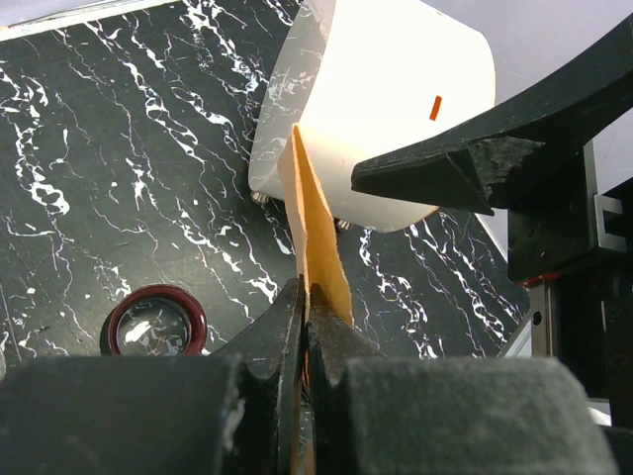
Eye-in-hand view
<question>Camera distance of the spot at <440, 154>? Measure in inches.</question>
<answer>6.1</answer>
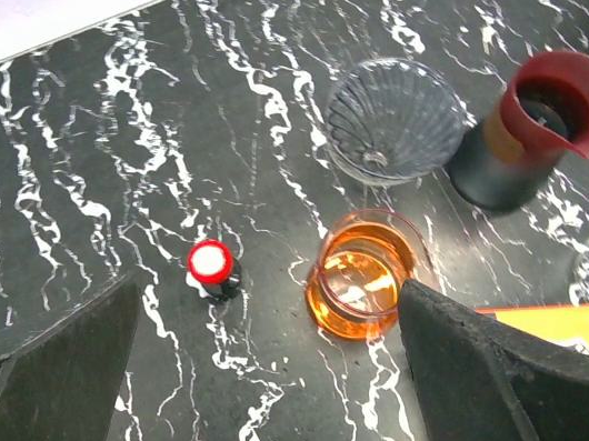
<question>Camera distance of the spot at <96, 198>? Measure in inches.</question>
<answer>17.6</answer>
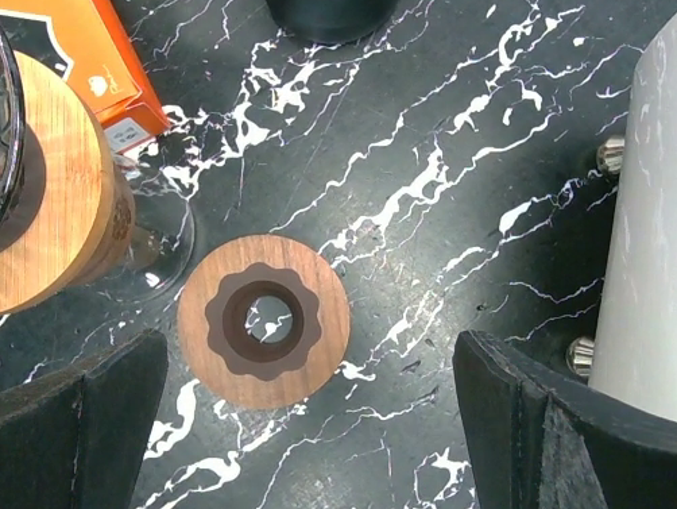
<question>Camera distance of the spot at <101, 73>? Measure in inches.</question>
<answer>11.3</answer>
